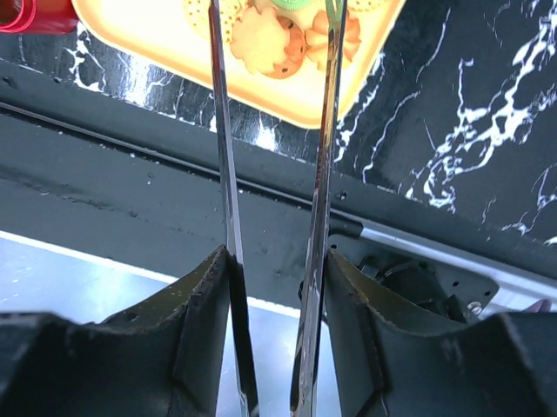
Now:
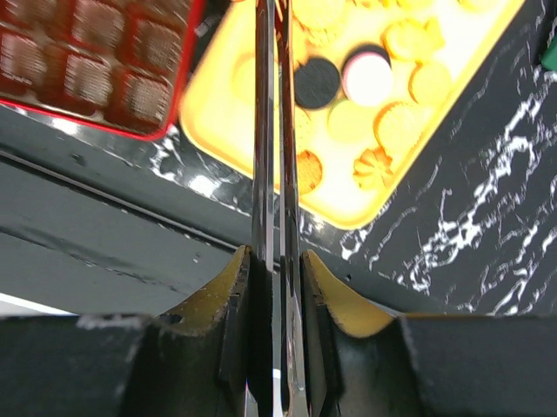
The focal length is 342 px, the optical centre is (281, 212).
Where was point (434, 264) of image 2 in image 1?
[458, 170]
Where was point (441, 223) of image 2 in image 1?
[462, 111]
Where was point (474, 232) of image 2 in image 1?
[519, 119]
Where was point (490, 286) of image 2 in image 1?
[552, 197]
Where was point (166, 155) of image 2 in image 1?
[82, 60]
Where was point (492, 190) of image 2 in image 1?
[544, 51]
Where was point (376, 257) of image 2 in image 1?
[369, 165]
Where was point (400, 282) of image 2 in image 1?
[410, 197]
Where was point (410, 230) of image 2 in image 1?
[414, 126]
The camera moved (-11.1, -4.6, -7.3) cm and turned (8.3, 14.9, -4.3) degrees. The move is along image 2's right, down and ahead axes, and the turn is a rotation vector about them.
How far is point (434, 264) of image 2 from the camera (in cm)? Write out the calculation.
Match in image 1: (458, 170)
Lens distortion: small
With the camera's turn undone = (458, 170) rotated by (-8.3, -14.9, 4.3) degrees = (357, 230)
Disparity in x = 357 - 434 = -77 px
Pixels from centre = 357 - 281 = 76 px
Depth = (focal length * move right - pixels from centre * move ahead) / disparity = (342 * (-11.1) - 76 * (-7.3)) / (-77) = (-3796.2 - (-554.8)) / (-77) = -3241.4 / (-77) = 42.1 cm
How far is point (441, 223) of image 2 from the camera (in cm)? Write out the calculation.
Match in image 1: (462, 111)
Lens distortion: small
With the camera's turn undone = (462, 111) rotated by (-8.3, -14.9, 4.3) degrees = (361, 179)
Disparity in x = 361 - 441 = -80 px
Pixels from centre = 361 - 281 = 80 px
Depth = (focal length * move right - pixels from centre * move ahead) / disparity = (342 * (-11.1) - 80 * (-7.3)) / (-80) = (-3796.2 - (-584)) / (-80) = -3212.2 / (-80) = 40.2 cm
